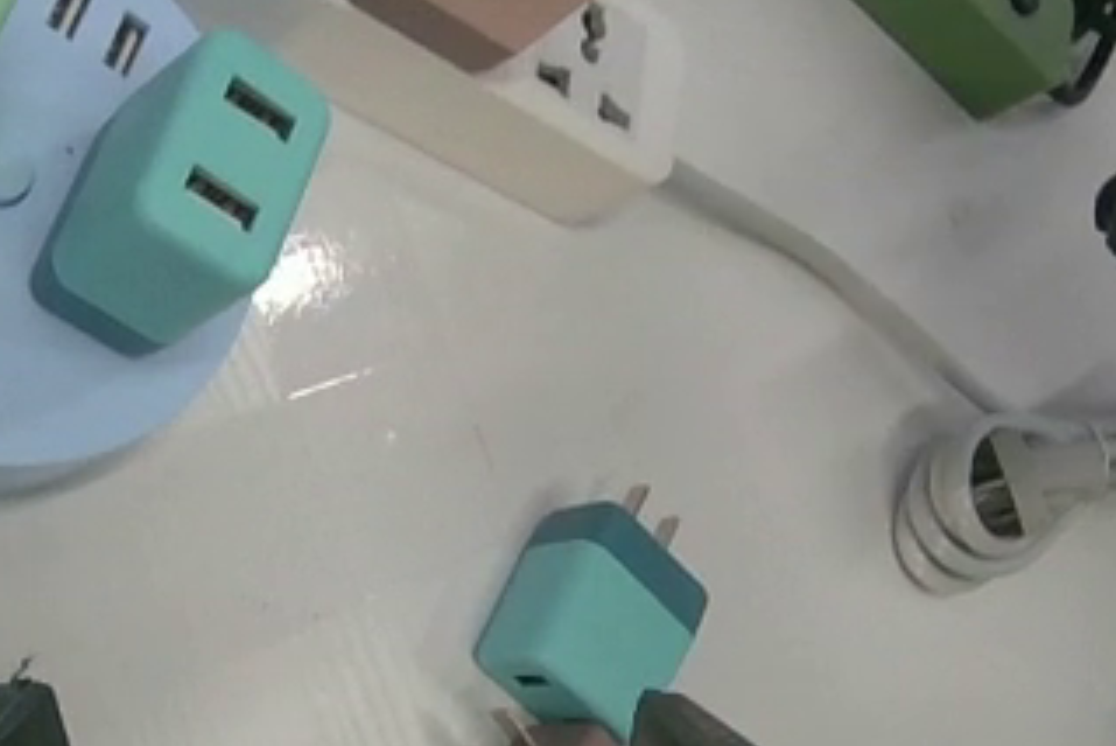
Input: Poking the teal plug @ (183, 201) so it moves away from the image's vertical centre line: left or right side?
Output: Right.
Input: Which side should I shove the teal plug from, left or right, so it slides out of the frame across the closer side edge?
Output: Right.
